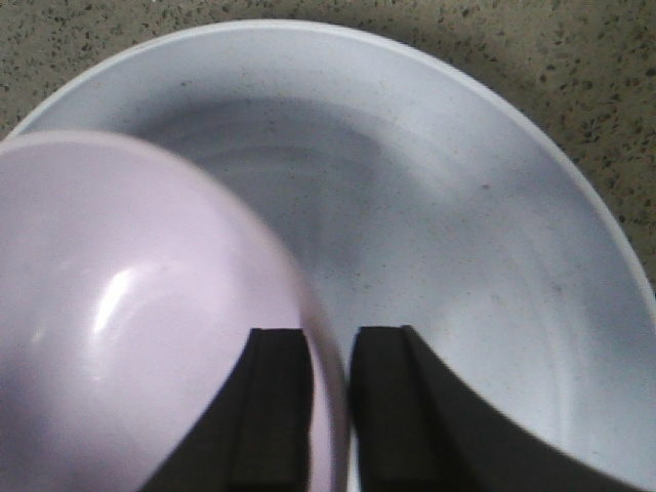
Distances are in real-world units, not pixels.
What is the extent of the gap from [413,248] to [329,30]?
6.9 cm

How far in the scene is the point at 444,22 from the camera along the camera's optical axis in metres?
0.163

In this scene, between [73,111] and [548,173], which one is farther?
[73,111]

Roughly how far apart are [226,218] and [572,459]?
9.9 centimetres

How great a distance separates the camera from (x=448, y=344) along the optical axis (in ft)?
0.509

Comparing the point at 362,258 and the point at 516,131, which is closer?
the point at 516,131

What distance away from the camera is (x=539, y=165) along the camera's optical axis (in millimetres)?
136

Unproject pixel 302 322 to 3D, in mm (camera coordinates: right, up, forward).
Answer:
(-6, -21, 120)

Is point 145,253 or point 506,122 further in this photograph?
point 145,253

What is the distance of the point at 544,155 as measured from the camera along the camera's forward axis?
5.27 inches

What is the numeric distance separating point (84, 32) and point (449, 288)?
16.5cm

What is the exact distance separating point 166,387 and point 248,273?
0.049m

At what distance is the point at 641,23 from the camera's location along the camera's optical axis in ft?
0.496

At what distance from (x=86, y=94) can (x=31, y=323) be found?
2.88 inches

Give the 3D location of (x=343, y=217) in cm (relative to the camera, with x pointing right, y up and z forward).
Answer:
(0.4, 0.5, 16.4)

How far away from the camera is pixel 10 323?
0.157 metres

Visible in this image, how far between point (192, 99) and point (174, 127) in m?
0.012

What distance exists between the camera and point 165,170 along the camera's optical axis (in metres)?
0.127

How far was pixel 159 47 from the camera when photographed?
0.153 m

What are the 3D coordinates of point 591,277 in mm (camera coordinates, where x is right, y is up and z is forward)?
(69, -12, 136)

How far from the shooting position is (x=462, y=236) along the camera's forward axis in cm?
15.5
